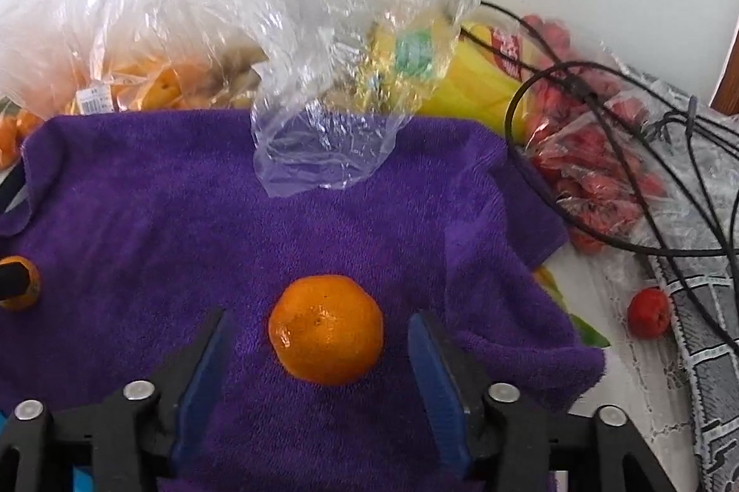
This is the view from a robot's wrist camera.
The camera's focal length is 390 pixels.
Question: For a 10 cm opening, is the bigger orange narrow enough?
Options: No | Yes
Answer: Yes

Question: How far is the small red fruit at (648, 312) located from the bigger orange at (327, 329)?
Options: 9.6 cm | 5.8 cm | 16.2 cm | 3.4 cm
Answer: 16.2 cm

